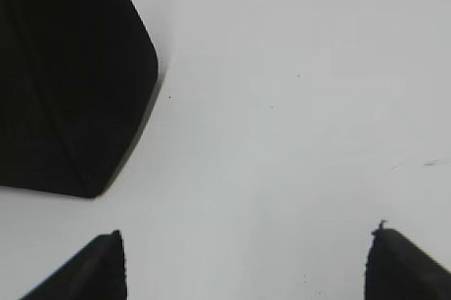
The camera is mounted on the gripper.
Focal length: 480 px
Tell me how much farther the gripper must advance to line up with the black fabric seen at [64, 61]. (in centimetres) Return JSON.

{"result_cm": 22.9}

To get the tool pointing straight at the black fabric seen at [64, 61], which way do I go and by how much? (in centimetres) Return JSON. Use signs: + is left and up.

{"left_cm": 11.8, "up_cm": 0.6}

